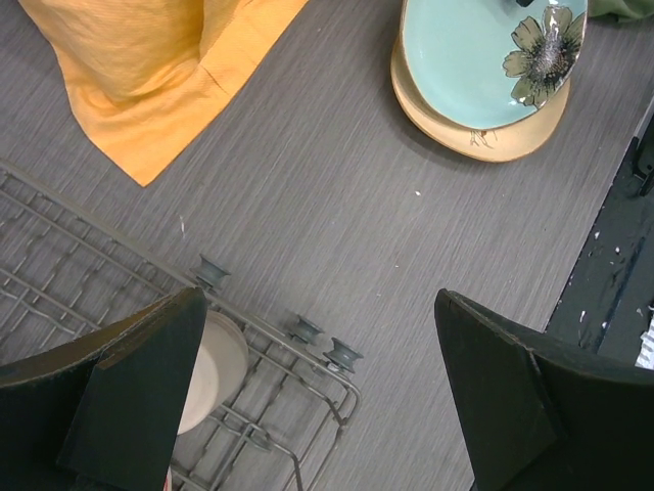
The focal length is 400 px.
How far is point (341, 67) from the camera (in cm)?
42.8
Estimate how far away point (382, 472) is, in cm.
38.2
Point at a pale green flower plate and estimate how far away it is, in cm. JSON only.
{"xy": [486, 60], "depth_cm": 43.1}
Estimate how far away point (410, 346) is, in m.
0.400
